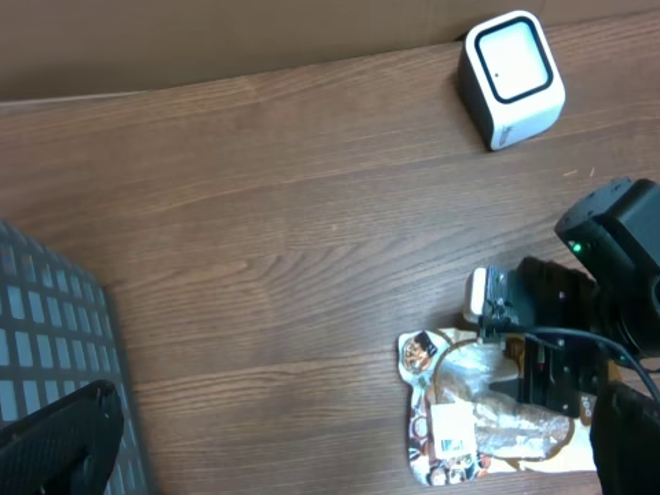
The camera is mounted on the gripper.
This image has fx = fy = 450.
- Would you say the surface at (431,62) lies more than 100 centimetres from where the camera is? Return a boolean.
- False
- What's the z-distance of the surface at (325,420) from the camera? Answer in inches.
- Approximately 18.6 inches.
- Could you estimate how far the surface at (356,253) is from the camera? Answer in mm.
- I'd estimate 519 millimetres.
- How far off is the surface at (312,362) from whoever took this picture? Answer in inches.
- I'd estimate 19.3 inches.
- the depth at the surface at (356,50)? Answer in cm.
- About 59.3 centimetres.
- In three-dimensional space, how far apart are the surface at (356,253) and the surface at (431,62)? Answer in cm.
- My estimate is 27.6 centimetres.
